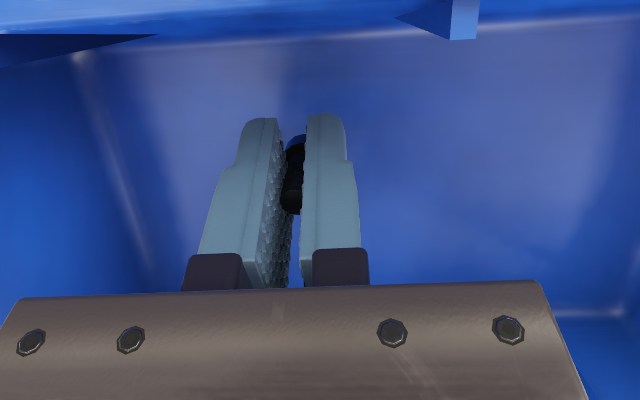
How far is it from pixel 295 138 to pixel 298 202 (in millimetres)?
38

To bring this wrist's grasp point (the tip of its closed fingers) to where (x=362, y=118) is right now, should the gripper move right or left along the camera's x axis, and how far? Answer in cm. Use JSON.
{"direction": "right", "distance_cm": 2.4}

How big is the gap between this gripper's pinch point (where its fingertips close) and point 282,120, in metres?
0.04

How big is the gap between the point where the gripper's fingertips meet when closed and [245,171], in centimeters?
3.3

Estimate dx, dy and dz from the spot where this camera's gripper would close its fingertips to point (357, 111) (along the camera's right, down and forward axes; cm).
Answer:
(2.2, -2.3, 2.9)

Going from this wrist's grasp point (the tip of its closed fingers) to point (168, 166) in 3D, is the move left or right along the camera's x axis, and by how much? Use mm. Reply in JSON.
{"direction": "left", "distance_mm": 61}

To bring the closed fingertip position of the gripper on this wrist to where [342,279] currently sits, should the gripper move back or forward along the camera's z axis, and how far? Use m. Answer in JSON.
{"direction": "back", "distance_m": 0.056}

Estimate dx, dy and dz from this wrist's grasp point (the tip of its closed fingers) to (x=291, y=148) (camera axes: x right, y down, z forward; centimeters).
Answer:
(-0.3, -0.5, 0.5)

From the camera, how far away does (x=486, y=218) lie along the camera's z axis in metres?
0.18

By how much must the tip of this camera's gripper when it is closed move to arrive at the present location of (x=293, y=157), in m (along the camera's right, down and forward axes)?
(-0.003, -0.002, 0.004)

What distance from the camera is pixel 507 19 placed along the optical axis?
0.14m

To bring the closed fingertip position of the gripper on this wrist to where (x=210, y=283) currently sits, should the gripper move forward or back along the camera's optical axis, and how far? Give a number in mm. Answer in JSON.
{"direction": "back", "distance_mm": 54}

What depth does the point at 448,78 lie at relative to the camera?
0.497ft

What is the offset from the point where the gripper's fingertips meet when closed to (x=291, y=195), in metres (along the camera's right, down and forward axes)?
(-0.002, 0.012, -0.019)

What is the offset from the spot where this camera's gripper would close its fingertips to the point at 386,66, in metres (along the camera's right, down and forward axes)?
(0.032, -0.039, 0.020)

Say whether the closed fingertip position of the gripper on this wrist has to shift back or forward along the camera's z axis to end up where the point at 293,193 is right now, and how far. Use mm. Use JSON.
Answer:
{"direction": "back", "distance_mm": 19}

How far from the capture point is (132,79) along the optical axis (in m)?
0.16

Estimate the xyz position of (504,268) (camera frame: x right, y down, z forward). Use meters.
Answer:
(0.092, 0.034, 0.192)
